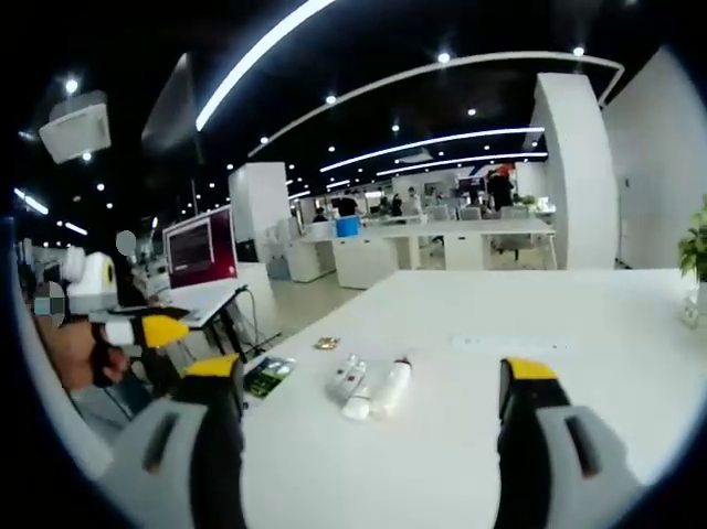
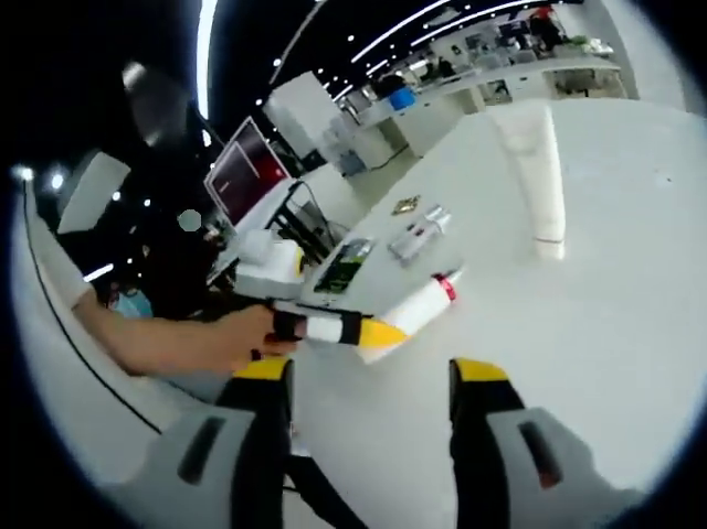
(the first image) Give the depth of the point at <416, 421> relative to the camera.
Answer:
About 31 cm from the camera.
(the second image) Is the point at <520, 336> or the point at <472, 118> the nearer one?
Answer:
I'd say the point at <520, 336>.
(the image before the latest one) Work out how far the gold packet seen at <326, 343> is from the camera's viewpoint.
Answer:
61 cm.
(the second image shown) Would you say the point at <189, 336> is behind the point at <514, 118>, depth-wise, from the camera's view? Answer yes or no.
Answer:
Yes.
